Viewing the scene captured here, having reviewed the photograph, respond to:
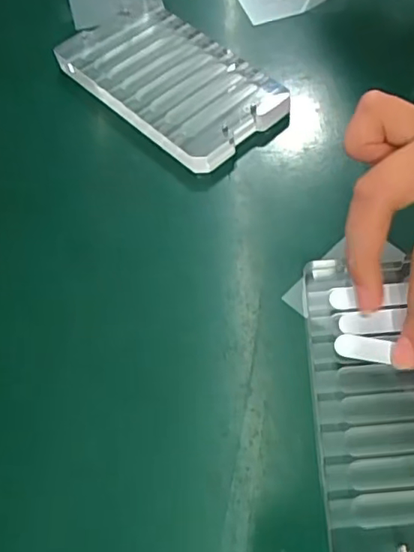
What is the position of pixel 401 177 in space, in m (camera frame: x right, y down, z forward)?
(0.069, -0.035, 0.192)

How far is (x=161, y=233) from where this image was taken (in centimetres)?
27.6

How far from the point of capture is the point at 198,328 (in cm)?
24.8

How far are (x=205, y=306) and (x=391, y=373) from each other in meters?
0.086

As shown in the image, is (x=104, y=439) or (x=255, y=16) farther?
(x=255, y=16)

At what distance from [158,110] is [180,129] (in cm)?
1.9

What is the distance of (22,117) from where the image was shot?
1.113ft

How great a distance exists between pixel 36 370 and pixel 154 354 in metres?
0.048

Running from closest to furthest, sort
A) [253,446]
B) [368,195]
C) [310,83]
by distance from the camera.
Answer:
[368,195]
[253,446]
[310,83]

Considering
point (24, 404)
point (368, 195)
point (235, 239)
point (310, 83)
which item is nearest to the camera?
point (368, 195)

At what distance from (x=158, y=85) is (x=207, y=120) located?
0.036 m

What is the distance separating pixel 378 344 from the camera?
21.9 cm

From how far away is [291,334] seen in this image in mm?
240

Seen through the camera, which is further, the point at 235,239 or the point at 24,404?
the point at 235,239

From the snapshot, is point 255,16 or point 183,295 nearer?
point 183,295

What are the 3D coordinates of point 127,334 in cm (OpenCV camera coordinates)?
(-3.2, 2.6, 25.1)

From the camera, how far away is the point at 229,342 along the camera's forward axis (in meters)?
0.242

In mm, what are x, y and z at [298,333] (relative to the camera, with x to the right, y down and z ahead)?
(40, 25, 240)

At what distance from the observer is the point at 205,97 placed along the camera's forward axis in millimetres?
307

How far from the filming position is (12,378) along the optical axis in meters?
0.247

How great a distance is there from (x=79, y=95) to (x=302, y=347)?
19.8 centimetres

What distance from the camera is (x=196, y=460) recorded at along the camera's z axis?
219 mm

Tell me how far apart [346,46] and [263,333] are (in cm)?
19.1
